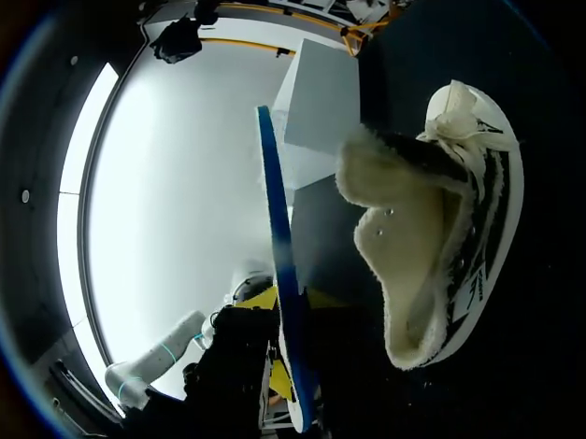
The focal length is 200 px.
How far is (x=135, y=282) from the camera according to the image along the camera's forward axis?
1259 mm

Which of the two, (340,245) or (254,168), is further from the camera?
(254,168)

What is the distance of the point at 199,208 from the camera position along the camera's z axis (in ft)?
4.668

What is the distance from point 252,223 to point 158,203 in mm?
815

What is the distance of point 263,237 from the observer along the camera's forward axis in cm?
156.7

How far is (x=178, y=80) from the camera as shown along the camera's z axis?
4.071 feet

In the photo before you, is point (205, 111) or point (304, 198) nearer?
point (304, 198)

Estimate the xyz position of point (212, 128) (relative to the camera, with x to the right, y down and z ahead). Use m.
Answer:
(-0.650, -0.736, 1.383)

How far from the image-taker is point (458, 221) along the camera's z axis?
70 millimetres

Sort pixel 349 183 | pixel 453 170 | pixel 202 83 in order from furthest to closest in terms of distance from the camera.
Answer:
pixel 202 83, pixel 349 183, pixel 453 170

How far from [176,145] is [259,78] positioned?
913 millimetres

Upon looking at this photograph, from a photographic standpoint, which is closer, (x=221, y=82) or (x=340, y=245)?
(x=340, y=245)

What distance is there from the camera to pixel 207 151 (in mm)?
1397

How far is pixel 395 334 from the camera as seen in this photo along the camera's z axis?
0.129 meters

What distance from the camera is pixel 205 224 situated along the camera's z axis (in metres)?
1.444

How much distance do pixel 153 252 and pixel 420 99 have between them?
180.3cm

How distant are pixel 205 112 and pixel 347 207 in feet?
5.105

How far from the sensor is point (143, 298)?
4.154ft

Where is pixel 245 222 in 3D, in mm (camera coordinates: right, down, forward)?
(-374, 25, 1520)

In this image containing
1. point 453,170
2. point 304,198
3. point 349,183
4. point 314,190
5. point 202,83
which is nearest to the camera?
point 453,170

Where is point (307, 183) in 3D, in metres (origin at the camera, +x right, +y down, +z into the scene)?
(0.043, -0.105, 0.569)

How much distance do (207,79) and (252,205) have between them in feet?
4.031

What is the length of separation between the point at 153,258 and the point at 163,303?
0.407 metres
